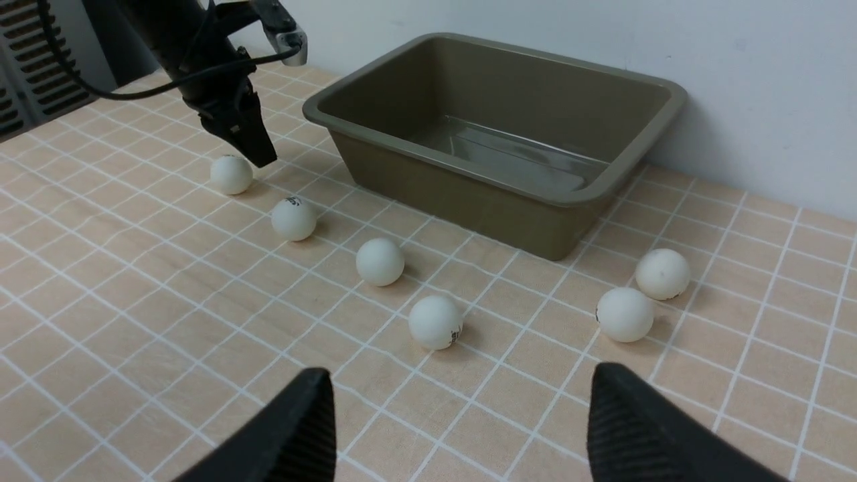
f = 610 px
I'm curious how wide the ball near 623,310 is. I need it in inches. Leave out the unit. 1.6
